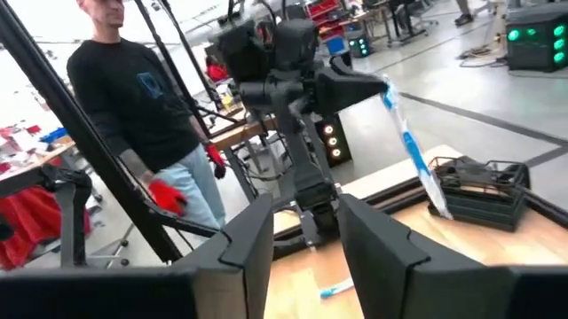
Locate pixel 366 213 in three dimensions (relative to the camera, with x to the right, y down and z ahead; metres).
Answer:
(0.025, 0.017, 0.086)

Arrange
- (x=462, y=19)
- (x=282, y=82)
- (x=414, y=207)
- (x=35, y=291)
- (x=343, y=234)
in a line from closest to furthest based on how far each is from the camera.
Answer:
(x=35, y=291) → (x=343, y=234) → (x=282, y=82) → (x=414, y=207) → (x=462, y=19)

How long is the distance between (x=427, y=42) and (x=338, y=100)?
5664 mm

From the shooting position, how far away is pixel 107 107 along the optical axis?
1.102 m

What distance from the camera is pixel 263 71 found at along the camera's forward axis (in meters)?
0.392

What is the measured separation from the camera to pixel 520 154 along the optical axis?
6.240 feet

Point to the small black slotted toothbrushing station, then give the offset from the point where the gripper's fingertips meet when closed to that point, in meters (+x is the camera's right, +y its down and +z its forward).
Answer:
[480,188], offset (0.376, 0.043, 0.449)

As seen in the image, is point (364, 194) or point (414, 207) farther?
point (364, 194)

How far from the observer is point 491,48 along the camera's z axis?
3709 millimetres

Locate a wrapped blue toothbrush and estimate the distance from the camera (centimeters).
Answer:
[407, 141], 32.8 centimeters

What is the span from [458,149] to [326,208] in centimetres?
201.5

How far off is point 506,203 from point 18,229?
9.544 feet

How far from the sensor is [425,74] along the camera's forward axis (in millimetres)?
3966

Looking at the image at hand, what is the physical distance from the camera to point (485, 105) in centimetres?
262.6

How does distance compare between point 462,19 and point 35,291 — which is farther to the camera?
point 462,19

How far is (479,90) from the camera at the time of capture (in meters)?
2.941

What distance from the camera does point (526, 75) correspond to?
2816 mm

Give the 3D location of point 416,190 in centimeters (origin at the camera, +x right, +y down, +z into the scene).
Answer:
(31.8, 7.9, 68.3)

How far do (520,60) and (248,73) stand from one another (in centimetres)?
361.2
